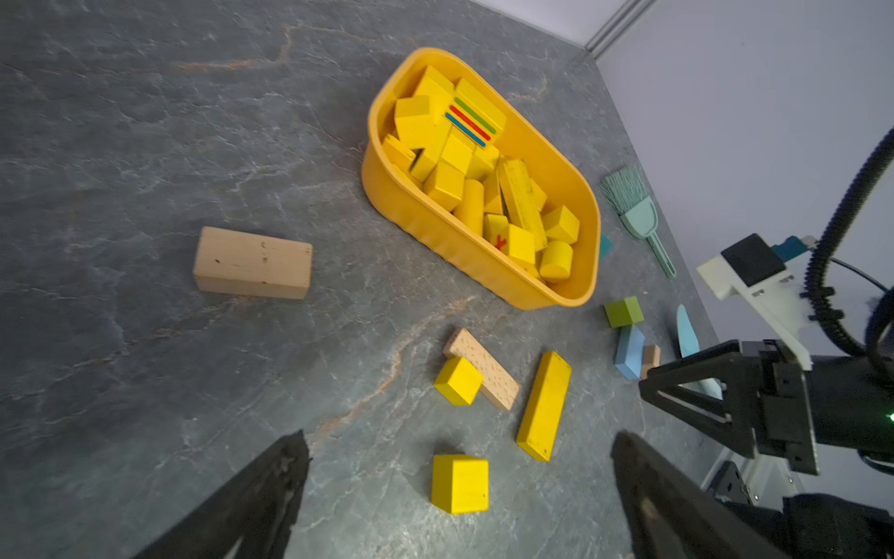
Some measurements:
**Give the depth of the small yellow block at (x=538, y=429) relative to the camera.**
approx. 0.280 meters

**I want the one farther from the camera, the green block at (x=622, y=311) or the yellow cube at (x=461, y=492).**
the green block

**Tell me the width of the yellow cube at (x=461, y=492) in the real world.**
approx. 0.040 meters

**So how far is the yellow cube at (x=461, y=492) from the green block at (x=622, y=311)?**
approx. 0.289 meters

